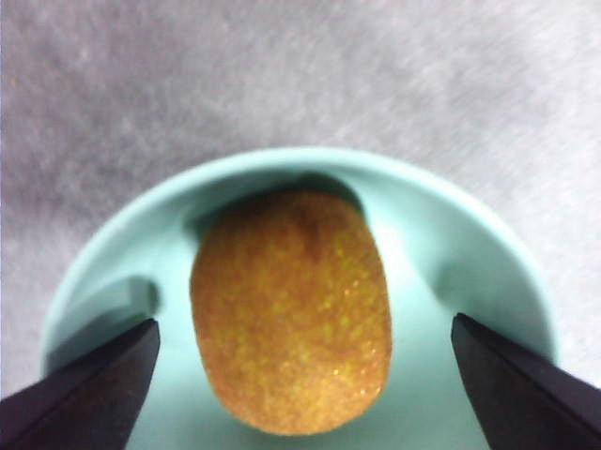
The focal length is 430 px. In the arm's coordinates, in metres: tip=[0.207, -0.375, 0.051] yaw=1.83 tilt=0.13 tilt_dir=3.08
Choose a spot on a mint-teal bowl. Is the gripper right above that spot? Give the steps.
Mint-teal bowl: at (470, 215)
Going straight down, the gripper lands at: (311, 327)
Error right in the picture ≈ 0.046 m
Error up in the picture ≈ 0.031 m
Picture right, in the arm's axes = (cos(yaw), sin(yaw)) = (cos(1.83), sin(1.83)) = (-0.256, 0.967)
Picture up, in the arm's axes = (-sin(yaw), cos(yaw)) = (-0.967, -0.256)
Move = error right × picture right + error up × picture up = 0.046 × (-0.256, 0.967) + 0.031 × (-0.967, -0.256) = (-0.042, 0.037) m
New position = tip + move = (0.207, -0.375) + (-0.042, 0.037) = (0.165, -0.338) m
Length of the move = √((-0.042)² + 0.037²) = 0.056 m
Lined up (within 0.02 m)? 0.056 ≥ 0.02, so no
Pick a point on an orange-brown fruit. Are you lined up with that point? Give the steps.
Orange-brown fruit: at (290, 309)
Going straight down, the gripper lands at: (311, 327)
Error right in the picture ≈ -0.006 m
Error up in the picture ≈ 0.013 m
Picture right, in the arm's axes = (cos(yaw), sin(yaw)) = (cos(1.83), sin(1.83)) = (-0.256, 0.967)
Picture up, in the arm's axes = (-sin(yaw), cos(yaw)) = (-0.967, -0.256)
Move = error right × picture right + error up × picture up = -0.006 × (-0.256, 0.967) + 0.013 × (-0.967, -0.256) = (-0.011, -0.009) m
New position = tip + move = (0.207, -0.375) + (-0.011, -0.009) = (0.196, -0.384) m
Length of the move = √((-0.011)² + (-0.009)²) = 0.014 m
Lined up (within 0.02 m)? 0.014 < 0.02, so yes
